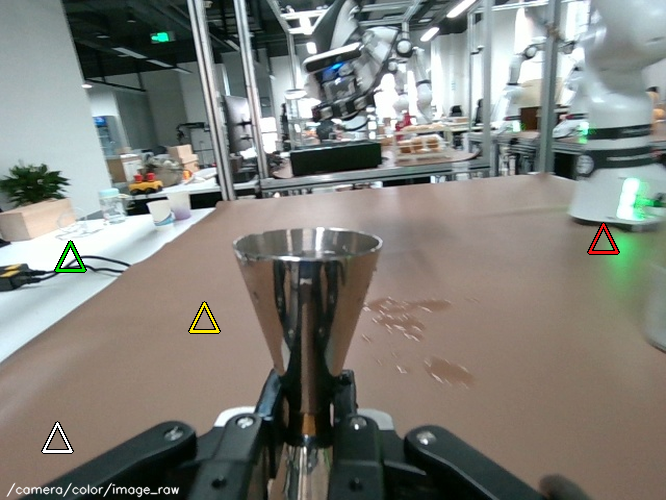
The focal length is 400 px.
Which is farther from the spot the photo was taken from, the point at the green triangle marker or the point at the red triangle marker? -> point at the green triangle marker
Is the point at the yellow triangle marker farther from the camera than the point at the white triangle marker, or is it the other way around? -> point at the yellow triangle marker
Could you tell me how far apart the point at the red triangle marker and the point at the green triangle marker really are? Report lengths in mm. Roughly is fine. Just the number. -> 1204
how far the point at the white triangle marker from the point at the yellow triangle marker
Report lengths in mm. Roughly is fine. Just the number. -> 237
